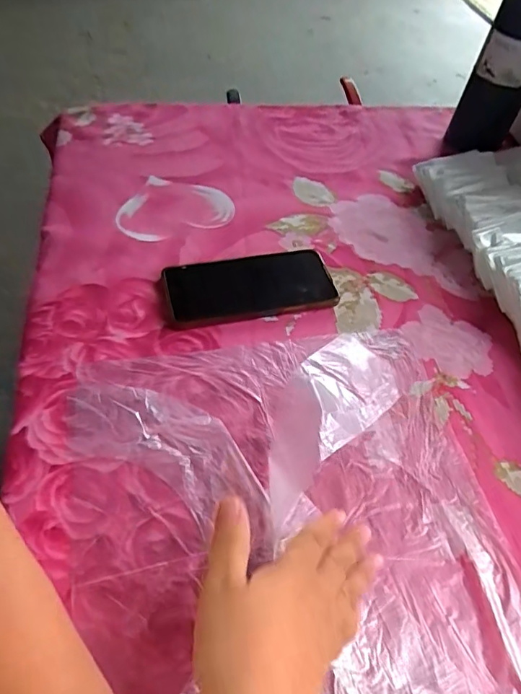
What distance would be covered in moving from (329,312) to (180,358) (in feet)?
0.486

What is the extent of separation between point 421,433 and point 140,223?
0.348 m

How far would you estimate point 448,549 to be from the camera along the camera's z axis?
0.341m

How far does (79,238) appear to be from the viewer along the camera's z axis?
0.501 meters

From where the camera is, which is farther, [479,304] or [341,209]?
[341,209]

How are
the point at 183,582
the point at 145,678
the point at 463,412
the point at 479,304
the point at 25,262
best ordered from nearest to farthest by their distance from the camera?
1. the point at 145,678
2. the point at 183,582
3. the point at 463,412
4. the point at 479,304
5. the point at 25,262

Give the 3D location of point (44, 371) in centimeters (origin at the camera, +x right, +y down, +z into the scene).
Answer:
(-18.0, 2.0, 40.4)

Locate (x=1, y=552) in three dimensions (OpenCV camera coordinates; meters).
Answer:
(-0.137, 0.109, 0.257)

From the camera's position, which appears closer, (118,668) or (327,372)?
(118,668)

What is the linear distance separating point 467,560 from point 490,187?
0.401m

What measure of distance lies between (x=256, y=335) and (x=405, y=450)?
160 mm

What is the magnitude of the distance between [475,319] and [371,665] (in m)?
0.320

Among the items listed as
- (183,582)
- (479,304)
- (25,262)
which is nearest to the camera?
(183,582)

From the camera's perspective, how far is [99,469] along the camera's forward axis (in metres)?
0.354

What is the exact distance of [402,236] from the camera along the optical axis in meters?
0.537

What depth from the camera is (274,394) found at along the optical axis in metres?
0.403

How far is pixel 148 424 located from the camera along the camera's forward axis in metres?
0.377

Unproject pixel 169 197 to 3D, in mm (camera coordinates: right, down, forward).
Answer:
(-101, -167, 539)

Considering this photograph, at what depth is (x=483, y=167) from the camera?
0.559 meters

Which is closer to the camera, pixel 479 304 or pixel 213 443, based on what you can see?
pixel 213 443

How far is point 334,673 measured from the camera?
0.942 feet

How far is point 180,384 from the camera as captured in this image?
1.319 ft

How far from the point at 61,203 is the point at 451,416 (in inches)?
18.06
